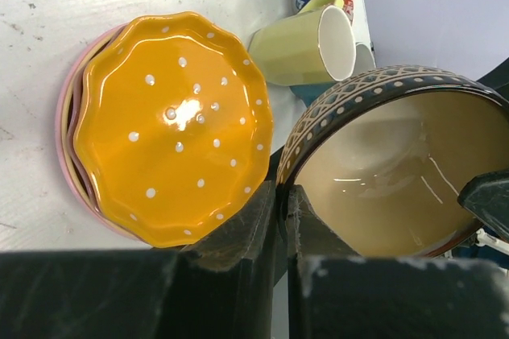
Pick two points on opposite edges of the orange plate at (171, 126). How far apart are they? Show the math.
Physical size ≈ 18.9 cm
Opposite edges: (78, 192), (251, 62)
Apparent size = √((251 - 78)² + (192 - 62)²) = 216 px
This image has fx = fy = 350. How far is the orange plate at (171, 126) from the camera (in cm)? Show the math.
Depth = focal length · physical size / apparent size = 350 · 18.9 / 216 = 30.6 cm
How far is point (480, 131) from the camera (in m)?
0.158
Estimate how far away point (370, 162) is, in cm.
18.2
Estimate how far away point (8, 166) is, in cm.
24.1
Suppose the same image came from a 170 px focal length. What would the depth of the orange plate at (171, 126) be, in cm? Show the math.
Depth = focal length · physical size / apparent size = 170 · 18.9 / 216 = 14.9 cm
